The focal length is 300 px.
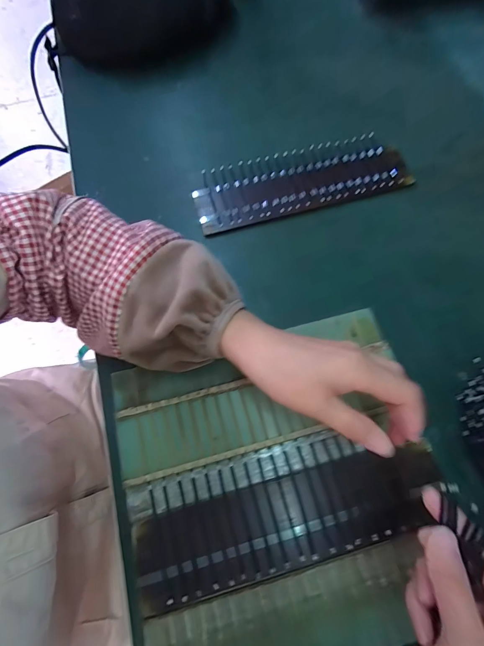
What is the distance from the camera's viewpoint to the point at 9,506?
0.191 meters

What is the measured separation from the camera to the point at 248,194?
0.358 m

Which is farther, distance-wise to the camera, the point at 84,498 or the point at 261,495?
the point at 84,498

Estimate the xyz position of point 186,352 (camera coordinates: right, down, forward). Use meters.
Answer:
(-0.045, 0.024, 0.243)

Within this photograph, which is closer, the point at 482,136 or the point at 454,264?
the point at 454,264

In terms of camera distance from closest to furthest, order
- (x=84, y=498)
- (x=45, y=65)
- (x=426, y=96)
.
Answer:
1. (x=84, y=498)
2. (x=426, y=96)
3. (x=45, y=65)

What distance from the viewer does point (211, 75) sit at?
18.43 inches

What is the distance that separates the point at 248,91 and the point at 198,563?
650 millimetres

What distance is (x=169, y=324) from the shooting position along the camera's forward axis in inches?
8.34

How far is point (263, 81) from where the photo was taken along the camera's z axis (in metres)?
0.493

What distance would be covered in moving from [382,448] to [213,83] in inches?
22.20

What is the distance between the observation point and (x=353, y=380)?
0.634 ft

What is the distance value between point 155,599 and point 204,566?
1.69 inches

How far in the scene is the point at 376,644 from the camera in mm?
225

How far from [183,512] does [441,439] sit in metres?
0.239

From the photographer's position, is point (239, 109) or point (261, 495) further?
point (239, 109)

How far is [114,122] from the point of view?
0.531 metres

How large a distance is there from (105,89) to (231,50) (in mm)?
207

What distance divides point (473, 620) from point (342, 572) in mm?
108

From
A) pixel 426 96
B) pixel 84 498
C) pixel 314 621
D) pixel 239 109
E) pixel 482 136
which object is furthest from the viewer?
pixel 239 109

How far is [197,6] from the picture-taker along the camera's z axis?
1.376ft

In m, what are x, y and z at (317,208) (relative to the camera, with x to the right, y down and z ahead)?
(0.089, -0.136, 0.353)

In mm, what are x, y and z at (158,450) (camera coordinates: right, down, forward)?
(-74, 113, 264)
